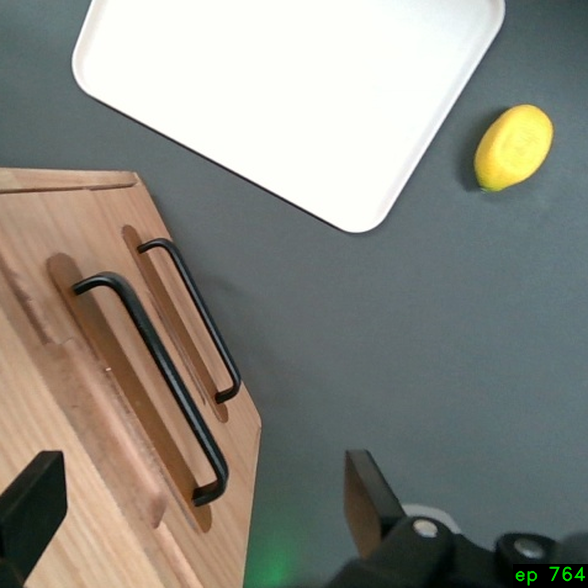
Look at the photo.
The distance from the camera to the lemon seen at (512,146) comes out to 44.8 centimetres.
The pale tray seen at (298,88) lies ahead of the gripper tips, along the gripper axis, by 37.1 centimetres.
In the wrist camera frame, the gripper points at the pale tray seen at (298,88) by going up.
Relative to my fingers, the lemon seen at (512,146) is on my right.
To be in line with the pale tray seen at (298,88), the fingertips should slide 7.9 centimetres to the right.
